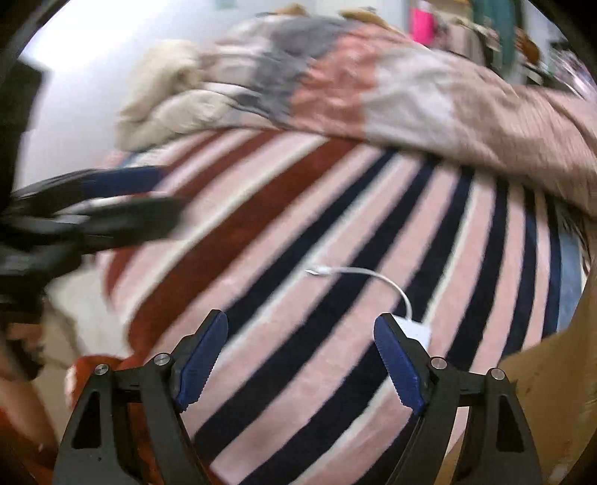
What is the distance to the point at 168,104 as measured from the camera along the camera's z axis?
43.4cm

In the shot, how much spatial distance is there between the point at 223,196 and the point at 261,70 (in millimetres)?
374

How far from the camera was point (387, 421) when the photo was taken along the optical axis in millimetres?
145

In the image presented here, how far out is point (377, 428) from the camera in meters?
0.14

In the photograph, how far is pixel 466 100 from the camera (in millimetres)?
225

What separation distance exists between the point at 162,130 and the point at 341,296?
612 millimetres

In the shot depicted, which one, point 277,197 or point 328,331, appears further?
point 277,197

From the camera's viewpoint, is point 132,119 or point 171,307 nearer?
point 171,307

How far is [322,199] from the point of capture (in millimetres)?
294

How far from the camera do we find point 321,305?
21.8 cm

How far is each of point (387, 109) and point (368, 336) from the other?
1.127ft

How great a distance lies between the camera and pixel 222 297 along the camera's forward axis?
9.25 inches

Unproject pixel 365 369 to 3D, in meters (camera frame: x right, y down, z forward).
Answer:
(0.059, 0.101, 0.177)

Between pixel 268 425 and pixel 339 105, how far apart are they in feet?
1.52

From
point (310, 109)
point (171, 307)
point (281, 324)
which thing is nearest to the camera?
point (281, 324)

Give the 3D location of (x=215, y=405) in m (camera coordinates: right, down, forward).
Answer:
(-0.078, 0.142, 0.172)

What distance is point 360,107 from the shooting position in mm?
324
